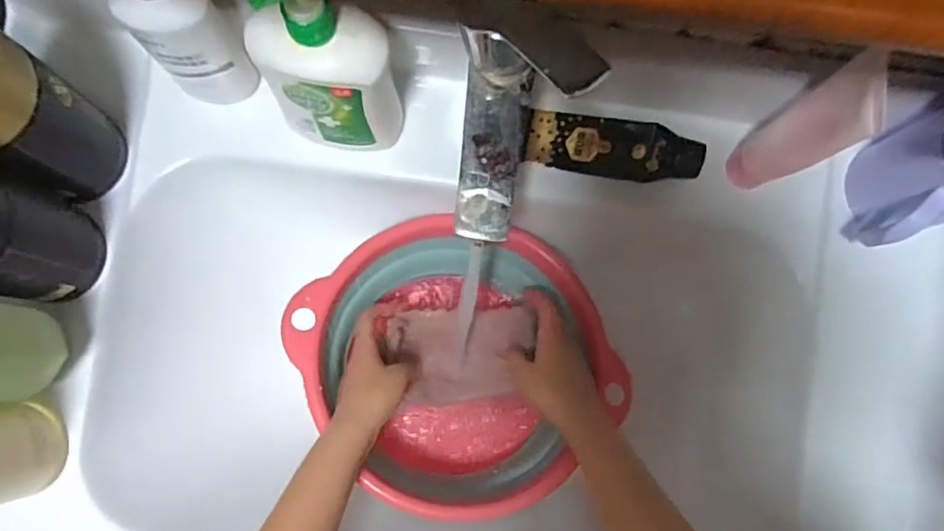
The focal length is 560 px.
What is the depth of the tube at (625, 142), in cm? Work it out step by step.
Endpoints: (524, 137), (705, 160)
True size ~ 15.4 cm
Size in the image = sqrt((705 - 524)**2 + (160 - 137)**2) = 182 px
Depth = focal length * true size / size in the image = 560 * 15.4 / 182 = 47.4 cm
